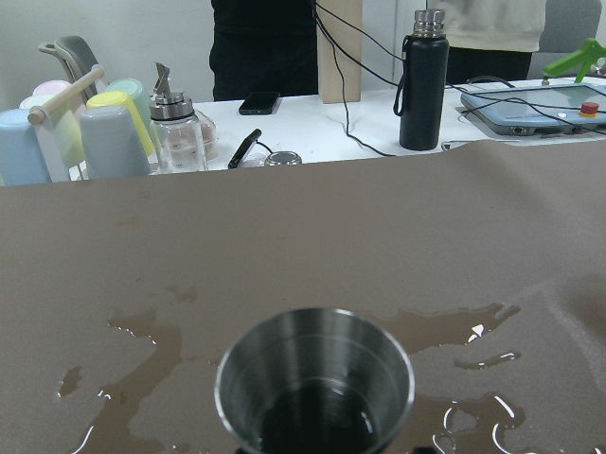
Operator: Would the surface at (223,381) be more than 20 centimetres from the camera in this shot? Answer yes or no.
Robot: No
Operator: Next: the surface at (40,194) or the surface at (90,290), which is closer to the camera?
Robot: The surface at (90,290)
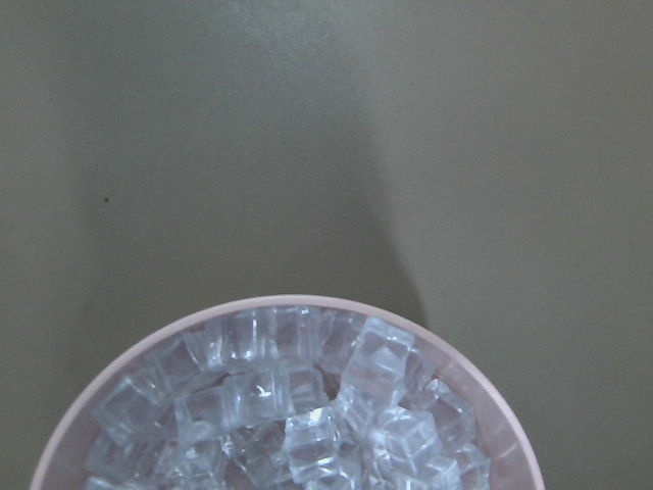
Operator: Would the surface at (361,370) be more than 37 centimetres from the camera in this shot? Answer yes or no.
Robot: No
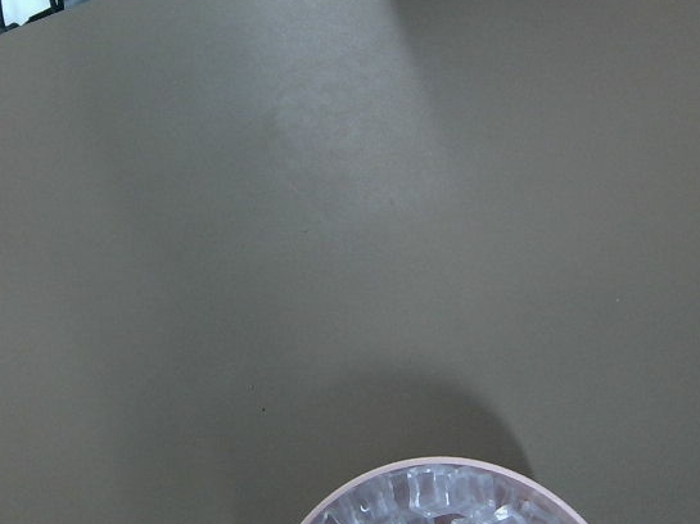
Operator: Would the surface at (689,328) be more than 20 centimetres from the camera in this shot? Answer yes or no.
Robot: Yes
